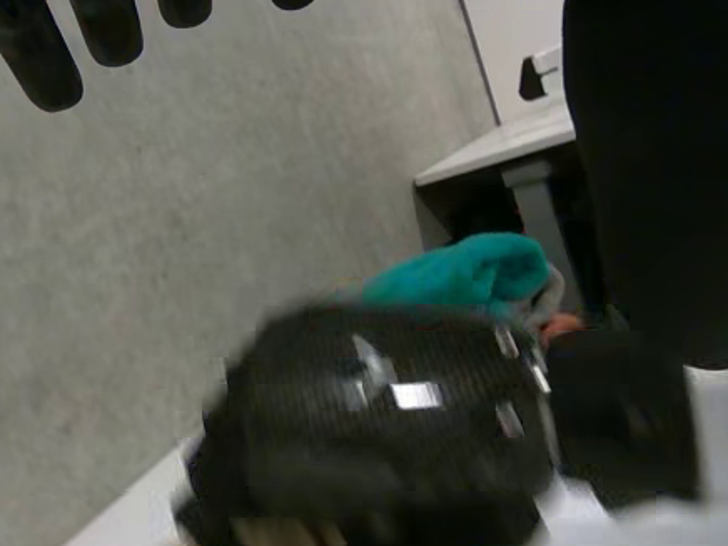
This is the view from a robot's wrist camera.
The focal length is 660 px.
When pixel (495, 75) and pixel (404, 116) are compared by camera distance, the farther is pixel (495, 75).
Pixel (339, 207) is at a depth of 1.37 m.
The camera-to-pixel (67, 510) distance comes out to 0.69 m.
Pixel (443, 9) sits 2.39 m from the camera.
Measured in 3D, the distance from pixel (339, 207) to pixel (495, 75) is 1.51 m.
